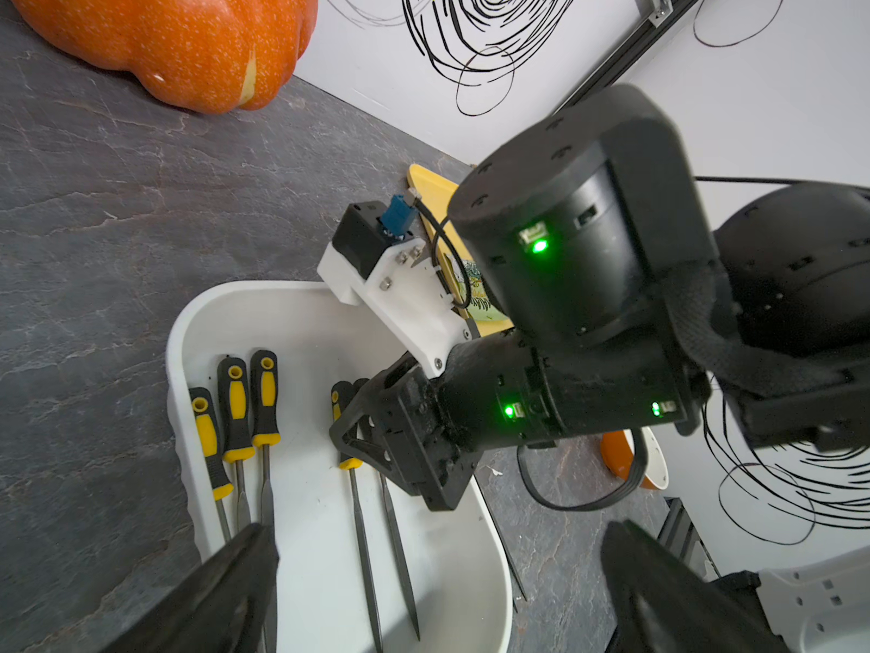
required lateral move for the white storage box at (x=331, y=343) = Left.
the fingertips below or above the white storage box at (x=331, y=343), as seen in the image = Below.
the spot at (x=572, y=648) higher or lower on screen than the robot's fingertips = Lower.
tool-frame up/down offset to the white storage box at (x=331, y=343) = Down 6 centimeters.
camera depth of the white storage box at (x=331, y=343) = 31 centimeters.
